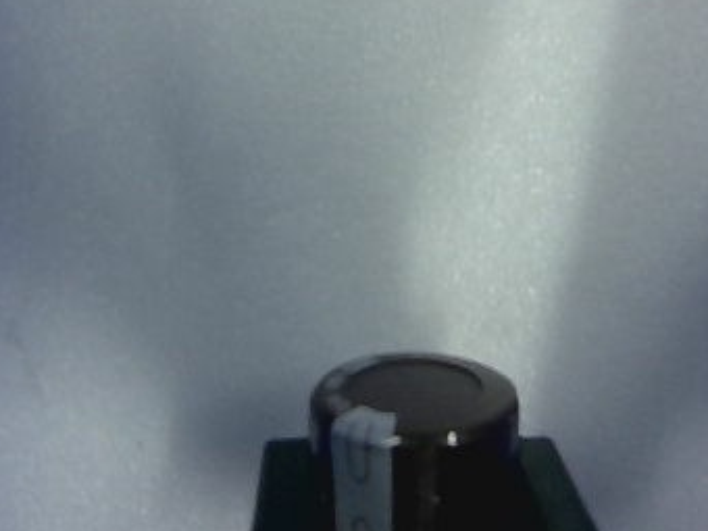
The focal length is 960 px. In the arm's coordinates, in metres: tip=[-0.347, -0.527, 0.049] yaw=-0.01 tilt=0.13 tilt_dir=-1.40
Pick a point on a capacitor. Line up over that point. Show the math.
Capacitor: pixel (415, 407)
Spot straight below the gripper: (392, 396)
Gap right in the image ≈ -0.001 m
Gap up in the image ≈ 0.027 m
Image right, in the arm's axes = (cos(yaw), sin(yaw)) = (cos(-0.01), sin(-0.01)) = (1.000, -0.010)
Image up, in the arm's axes = (-sin(yaw), cos(yaw)) = (0.010, 1.000)
Move = gap right × image right + gap up × image up = -0.001 × (1.000, -0.010) + 0.027 × (0.010, 1.000) = (-0.001, 0.027) m
Goal = tip + move = (-0.347, -0.527) + (-0.001, 0.027) = (-0.348, -0.500) m
Distance to move = √((-0.001)² + 0.027²) = 0.027 m
Lined up before the move (within 0.02 m)? 0.027 ≥ 0.02, so no
